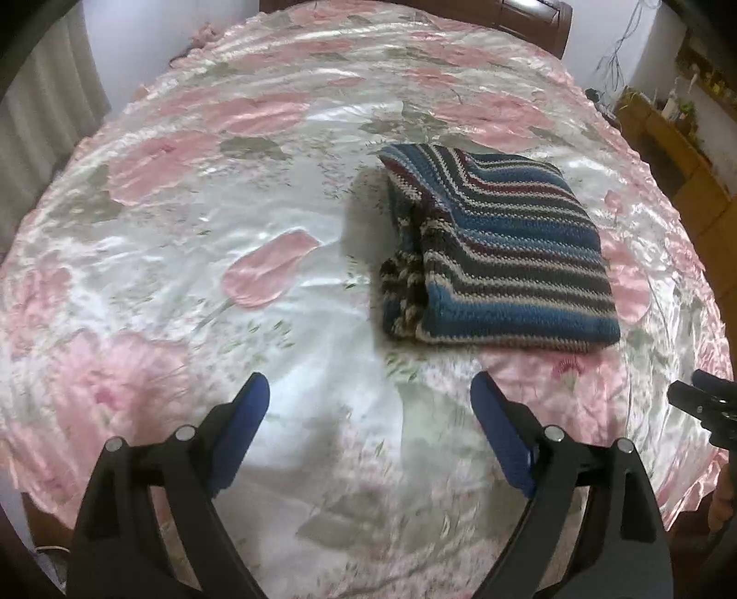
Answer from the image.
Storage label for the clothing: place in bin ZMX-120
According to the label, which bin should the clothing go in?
The clothing should go in bin ZMX-120.
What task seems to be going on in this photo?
A knitted garment seems to be getting folded using grippers.
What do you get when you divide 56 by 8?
Dividing 56 by 8 gives 7.
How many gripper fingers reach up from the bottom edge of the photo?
Two fingers
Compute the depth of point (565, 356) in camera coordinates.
The depth is 24.1 cm.
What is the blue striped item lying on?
A floral bedspread
